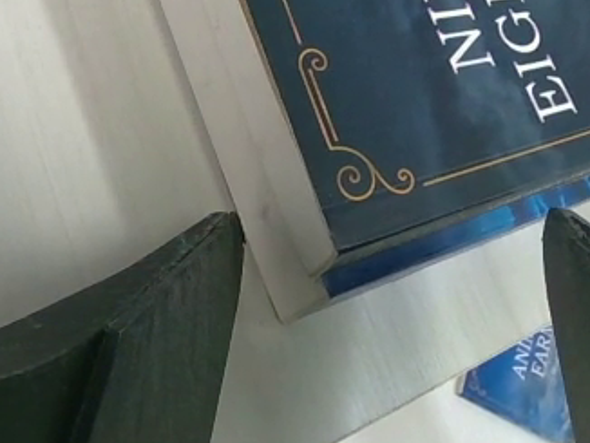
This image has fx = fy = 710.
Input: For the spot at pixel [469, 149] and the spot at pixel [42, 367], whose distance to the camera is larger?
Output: spot at pixel [469, 149]
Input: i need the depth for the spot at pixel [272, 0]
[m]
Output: 0.130
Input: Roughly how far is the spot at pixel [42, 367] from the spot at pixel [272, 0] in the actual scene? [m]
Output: 0.080
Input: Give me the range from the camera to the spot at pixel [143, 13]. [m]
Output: 0.177
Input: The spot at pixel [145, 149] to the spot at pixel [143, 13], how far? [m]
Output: 0.037
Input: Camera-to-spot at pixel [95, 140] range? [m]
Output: 0.162
